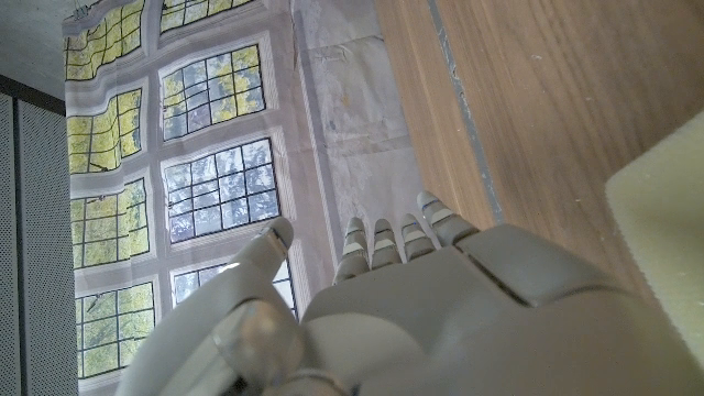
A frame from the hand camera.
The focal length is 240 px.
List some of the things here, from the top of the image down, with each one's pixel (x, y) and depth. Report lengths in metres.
1. window print fabric backdrop: [117, 35]; 0.694 m
2. window print fabric backdrop: [227, 86]; 0.578 m
3. window print fabric backdrop: [100, 142]; 0.675 m
4. window print fabric backdrop: [235, 186]; 0.537 m
5. window print fabric backdrop: [106, 229]; 0.622 m
6. window print fabric backdrop: [185, 284]; 0.530 m
7. window print fabric backdrop: [111, 326]; 0.576 m

